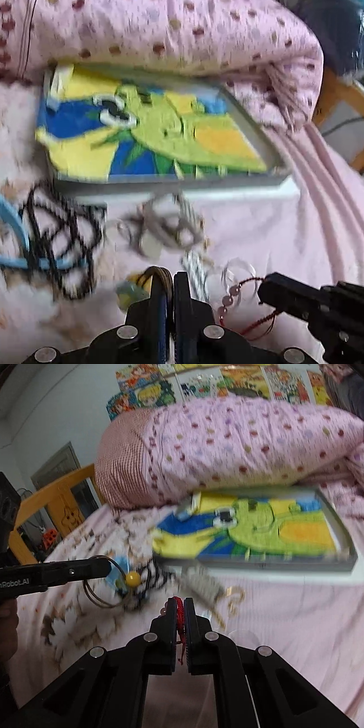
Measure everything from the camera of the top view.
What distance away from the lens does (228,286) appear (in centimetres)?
24.0

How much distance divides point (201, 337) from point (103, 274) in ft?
0.495

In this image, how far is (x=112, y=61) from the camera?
1.189ft

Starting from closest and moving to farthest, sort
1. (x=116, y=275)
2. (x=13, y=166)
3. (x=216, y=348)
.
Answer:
(x=216, y=348), (x=116, y=275), (x=13, y=166)

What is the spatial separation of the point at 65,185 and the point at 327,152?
0.565 m

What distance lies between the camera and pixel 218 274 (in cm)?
24.6

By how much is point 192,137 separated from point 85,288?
28.0 cm

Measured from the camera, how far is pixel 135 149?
32.8cm

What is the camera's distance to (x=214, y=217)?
30.4 cm

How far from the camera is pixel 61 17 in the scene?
0.846 feet

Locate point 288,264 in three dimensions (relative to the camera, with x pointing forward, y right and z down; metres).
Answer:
(0.296, 0.134, 0.099)

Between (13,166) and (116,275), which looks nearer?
(116,275)

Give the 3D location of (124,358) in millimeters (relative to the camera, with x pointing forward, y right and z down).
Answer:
(57, -15, 46)

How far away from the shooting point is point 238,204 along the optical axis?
0.341 metres

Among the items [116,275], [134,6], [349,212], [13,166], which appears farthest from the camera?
[349,212]

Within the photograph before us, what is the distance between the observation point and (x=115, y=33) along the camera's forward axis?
0.308 metres

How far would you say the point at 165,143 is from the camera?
0.362 metres

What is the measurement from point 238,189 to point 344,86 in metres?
0.507

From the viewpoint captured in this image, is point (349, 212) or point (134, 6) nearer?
point (134, 6)

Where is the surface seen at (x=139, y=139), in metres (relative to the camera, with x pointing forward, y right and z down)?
(0.345, -0.055, -0.058)

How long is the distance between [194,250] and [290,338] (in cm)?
14.3

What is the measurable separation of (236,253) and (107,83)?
328mm

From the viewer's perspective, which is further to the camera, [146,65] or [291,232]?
[146,65]
